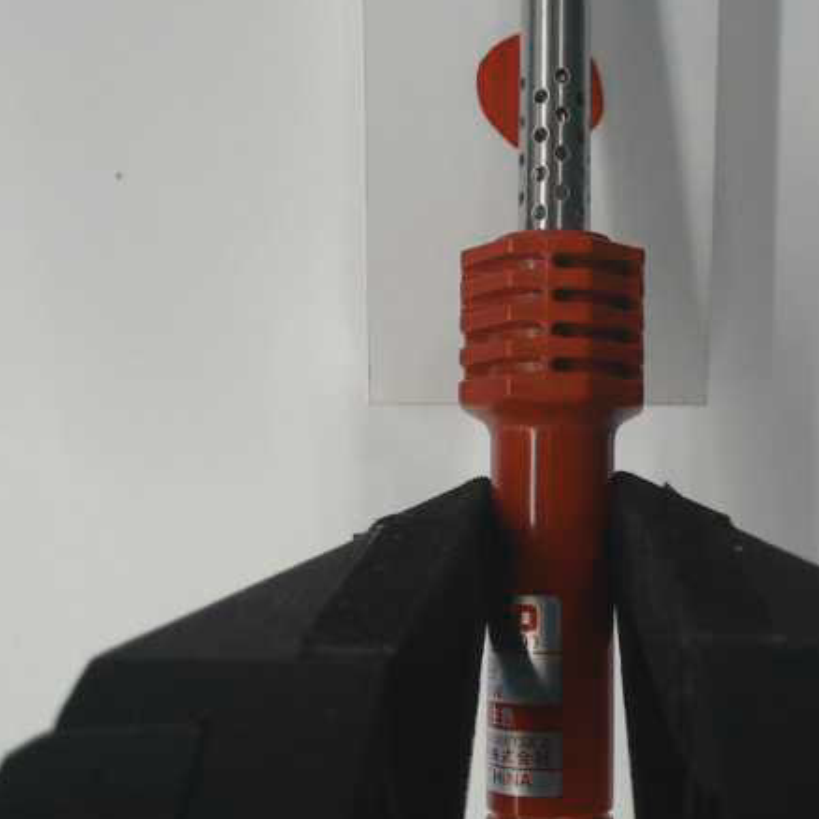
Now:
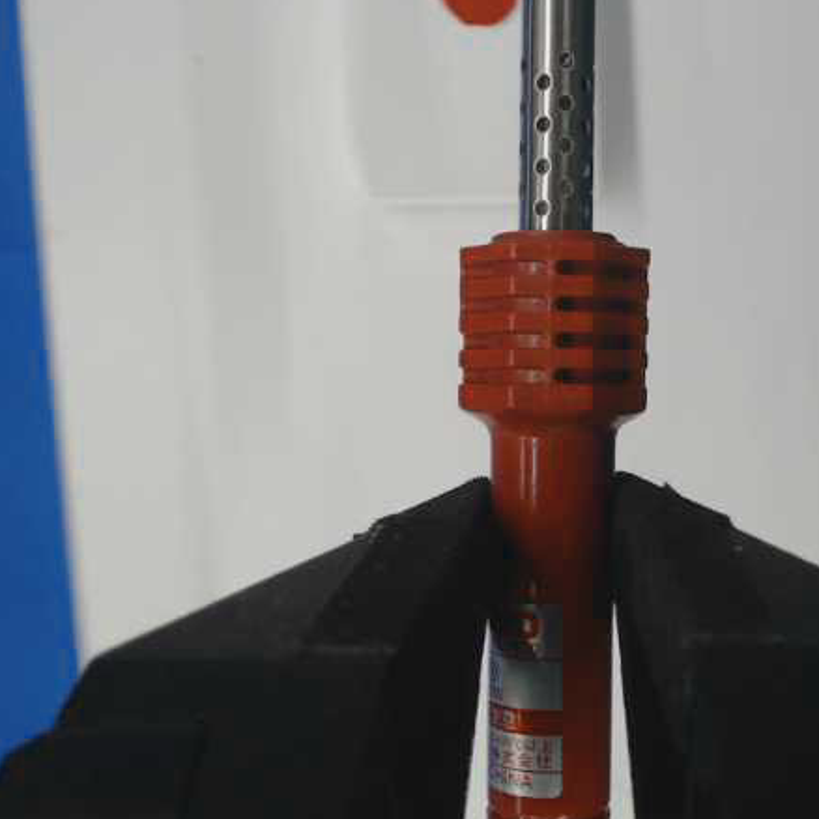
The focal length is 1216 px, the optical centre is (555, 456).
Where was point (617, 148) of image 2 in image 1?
[715, 283]
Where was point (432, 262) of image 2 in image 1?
[436, 446]
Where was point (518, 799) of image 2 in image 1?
moved
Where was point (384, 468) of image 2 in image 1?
hidden
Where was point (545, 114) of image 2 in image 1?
moved
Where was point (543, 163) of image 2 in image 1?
moved
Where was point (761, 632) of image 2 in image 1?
on the gripper
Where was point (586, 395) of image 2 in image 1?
moved
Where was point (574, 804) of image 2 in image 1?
moved
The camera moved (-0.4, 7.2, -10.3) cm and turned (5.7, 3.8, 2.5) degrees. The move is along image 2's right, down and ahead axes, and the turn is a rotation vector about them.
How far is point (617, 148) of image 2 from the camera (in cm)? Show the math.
In image 1: (715, 283)
Lens distortion: small
Without the rotation = (715, 283) rotated by (-5.7, -3.8, -2.5) degrees = (627, 401)
Shift in y = 401 - 148 = 253 px
Pixels from centre = 401 - 456 = -55 px
Depth = (focal length * move down - pixels from centre * move ahead) / shift = (1216 * 7.2 - (-55) * (-10.3)) / 253 = (8755.2 - 566.5) / 253 = 8188.7 / 253 = 32.4 cm
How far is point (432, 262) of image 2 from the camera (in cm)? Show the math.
In image 1: (436, 446)
Lens distortion: small
Without the rotation = (436, 446) rotated by (-5.7, -3.8, -2.5) degrees = (356, 575)
Shift in y = 575 - 262 = 313 px
Pixels from centre = 575 - 456 = 119 px
Depth = (focal length * move down - pixels from centre * move ahead) / shift = (1216 * 7.2 - 119 * (-10.3)) / 313 = (8755.2 - (-1225.7)) / 313 = 9980.9 / 313 = 31.9 cm
